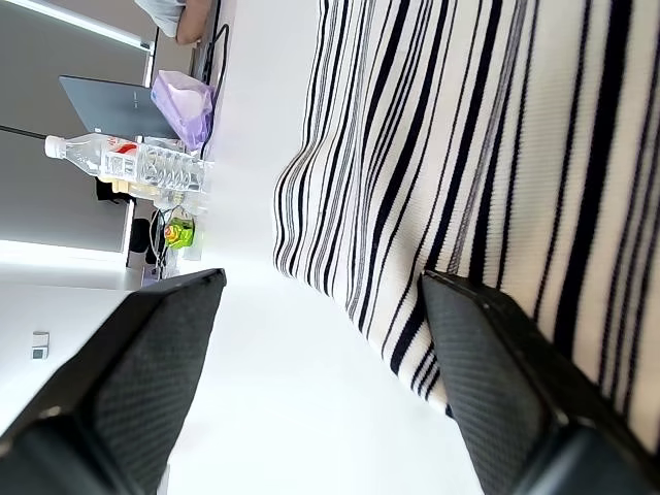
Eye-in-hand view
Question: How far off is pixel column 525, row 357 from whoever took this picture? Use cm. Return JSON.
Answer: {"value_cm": 5.6}

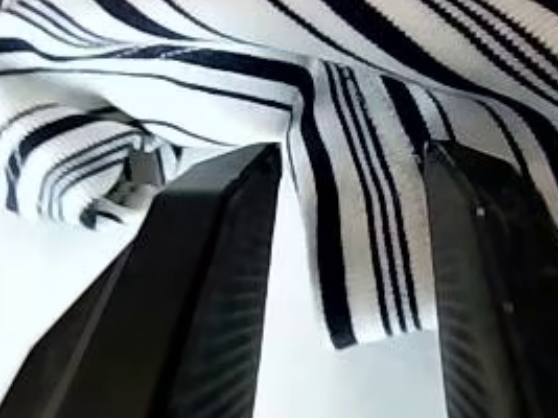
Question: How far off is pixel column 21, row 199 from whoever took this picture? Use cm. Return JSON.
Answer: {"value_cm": 14.0}

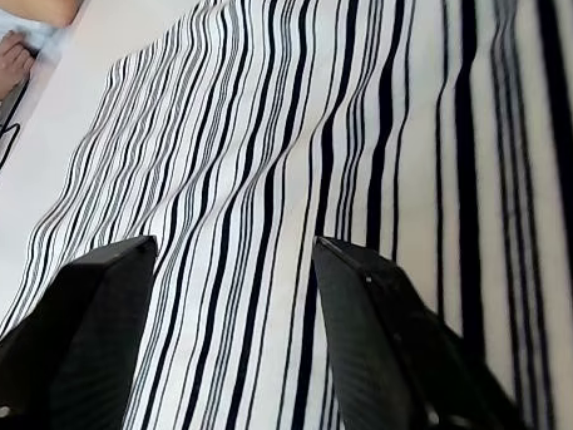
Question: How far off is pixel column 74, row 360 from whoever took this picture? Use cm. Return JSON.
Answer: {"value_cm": 5.4}

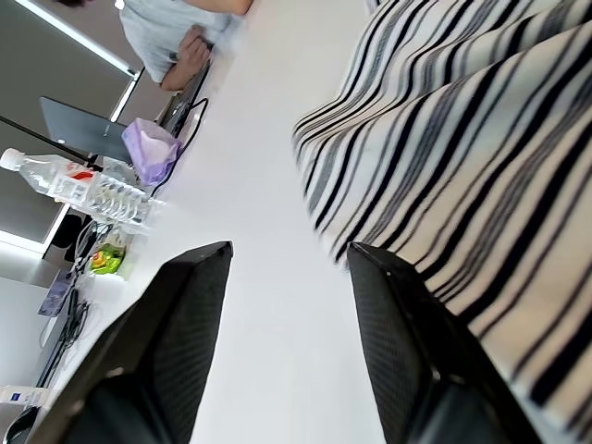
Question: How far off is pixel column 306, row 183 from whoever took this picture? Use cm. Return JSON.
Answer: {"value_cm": 19.0}

